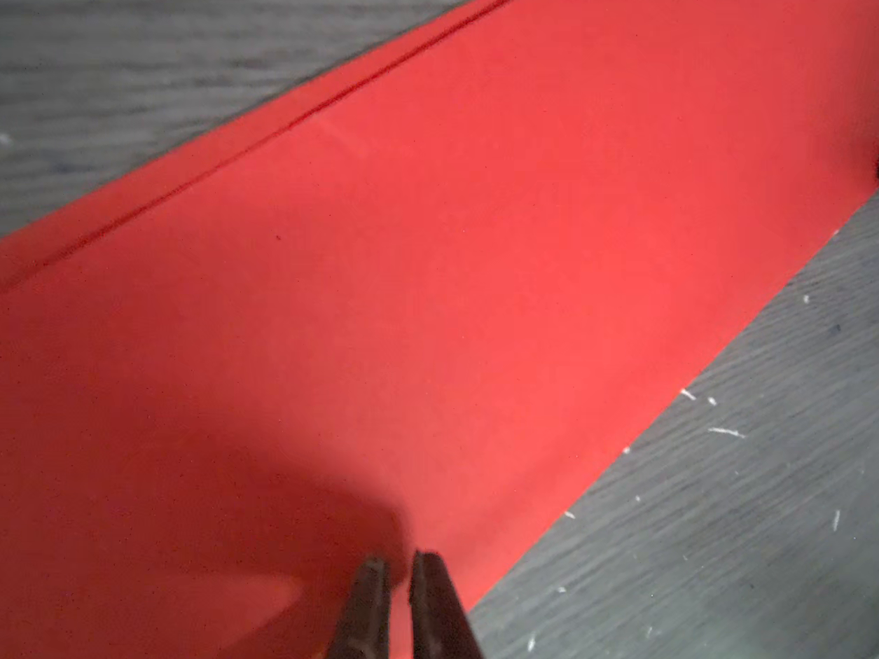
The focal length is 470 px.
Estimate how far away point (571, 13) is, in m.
0.092
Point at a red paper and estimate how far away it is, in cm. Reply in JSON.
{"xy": [59, 486], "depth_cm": 6.7}
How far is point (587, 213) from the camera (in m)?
0.102
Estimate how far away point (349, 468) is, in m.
0.087
